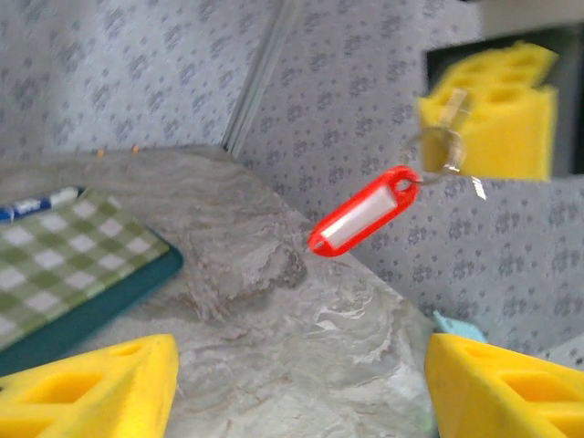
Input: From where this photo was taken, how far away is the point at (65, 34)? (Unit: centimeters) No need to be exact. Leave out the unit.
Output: 53
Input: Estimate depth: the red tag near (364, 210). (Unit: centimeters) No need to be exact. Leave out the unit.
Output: 13
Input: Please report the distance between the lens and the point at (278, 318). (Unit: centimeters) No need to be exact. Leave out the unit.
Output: 54
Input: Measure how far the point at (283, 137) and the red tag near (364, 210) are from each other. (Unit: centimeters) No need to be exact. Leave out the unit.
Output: 81
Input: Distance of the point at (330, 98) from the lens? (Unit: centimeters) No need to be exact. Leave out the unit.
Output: 82
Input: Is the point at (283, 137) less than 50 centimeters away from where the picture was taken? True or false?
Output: False
